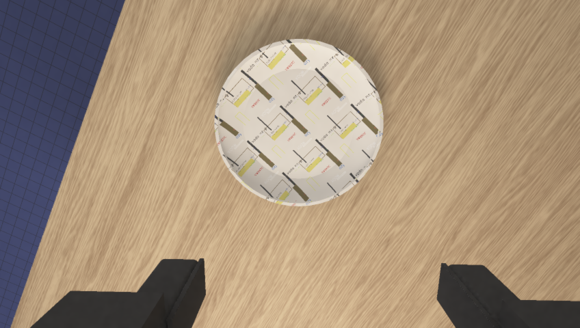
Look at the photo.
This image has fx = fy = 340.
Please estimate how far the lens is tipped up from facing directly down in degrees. 17°
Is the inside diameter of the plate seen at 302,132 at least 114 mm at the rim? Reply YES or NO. YES
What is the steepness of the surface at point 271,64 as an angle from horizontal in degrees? 22°
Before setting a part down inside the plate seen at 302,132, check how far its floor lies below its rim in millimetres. 16 mm
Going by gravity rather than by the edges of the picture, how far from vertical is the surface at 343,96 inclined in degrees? 88°
